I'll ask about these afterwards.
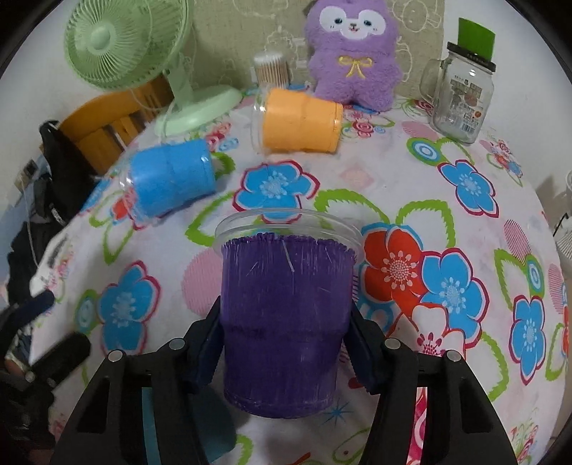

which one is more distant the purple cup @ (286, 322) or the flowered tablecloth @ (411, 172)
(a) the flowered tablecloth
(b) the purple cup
a
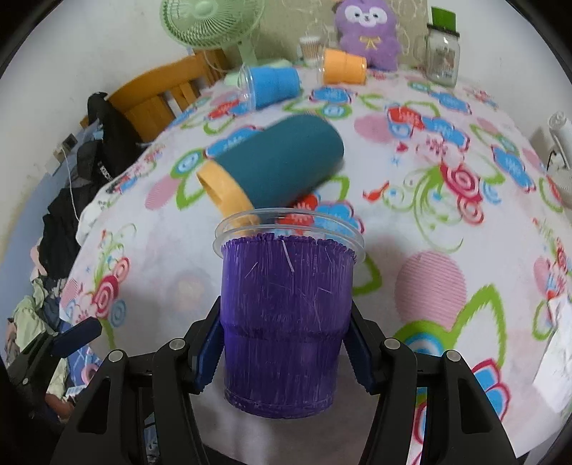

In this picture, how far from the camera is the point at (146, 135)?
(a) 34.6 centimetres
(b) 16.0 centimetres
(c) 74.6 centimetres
c
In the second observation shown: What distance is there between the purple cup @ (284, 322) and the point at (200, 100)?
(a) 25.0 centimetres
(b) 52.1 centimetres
b
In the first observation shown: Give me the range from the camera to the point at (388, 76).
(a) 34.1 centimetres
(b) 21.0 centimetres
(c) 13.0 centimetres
b
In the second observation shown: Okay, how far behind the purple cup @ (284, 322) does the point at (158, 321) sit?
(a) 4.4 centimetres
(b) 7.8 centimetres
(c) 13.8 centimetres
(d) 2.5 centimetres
b
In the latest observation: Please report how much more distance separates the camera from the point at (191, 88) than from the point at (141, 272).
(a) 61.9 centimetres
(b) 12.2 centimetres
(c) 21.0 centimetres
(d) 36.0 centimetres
d
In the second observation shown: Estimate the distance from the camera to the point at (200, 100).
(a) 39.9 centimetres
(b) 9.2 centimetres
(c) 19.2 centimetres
a
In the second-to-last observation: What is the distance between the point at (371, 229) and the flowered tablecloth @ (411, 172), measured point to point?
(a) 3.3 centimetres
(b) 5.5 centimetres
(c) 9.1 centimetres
c
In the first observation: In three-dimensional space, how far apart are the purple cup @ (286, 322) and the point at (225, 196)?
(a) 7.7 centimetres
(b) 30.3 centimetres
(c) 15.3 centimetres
c
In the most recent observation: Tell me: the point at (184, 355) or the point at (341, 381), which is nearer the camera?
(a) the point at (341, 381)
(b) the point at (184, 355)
b
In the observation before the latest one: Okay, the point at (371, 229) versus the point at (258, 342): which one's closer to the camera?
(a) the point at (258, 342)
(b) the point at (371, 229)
a
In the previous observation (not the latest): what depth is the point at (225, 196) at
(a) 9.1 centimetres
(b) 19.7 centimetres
b
